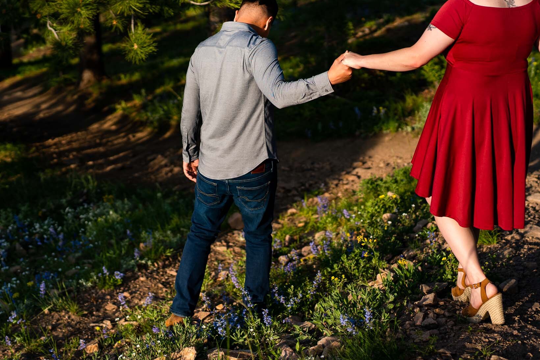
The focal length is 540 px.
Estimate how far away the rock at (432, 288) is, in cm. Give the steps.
Edges: (420, 289), (447, 284)
Physical span ≈ 19.0 cm
Span in the image = √((447 - 420)² + (289 - 284)²) = 27 px
Distance = focal length × physical span / span in the image = 540 × 19.0 / 27 = 380.0 cm
